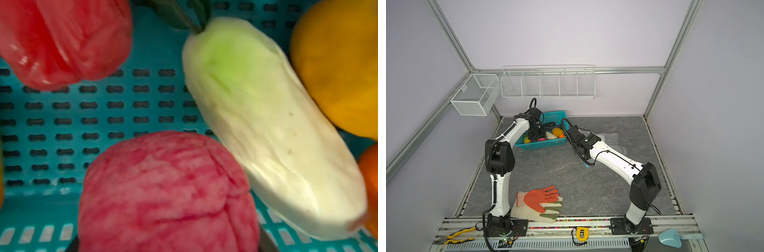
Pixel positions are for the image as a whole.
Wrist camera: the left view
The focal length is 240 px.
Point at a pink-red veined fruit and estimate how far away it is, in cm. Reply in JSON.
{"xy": [167, 182], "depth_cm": 7.0}
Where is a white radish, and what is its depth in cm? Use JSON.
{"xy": [271, 127], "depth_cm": 10.5}
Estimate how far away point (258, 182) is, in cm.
11.5
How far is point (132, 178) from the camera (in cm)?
7.1
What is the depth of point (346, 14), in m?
0.103
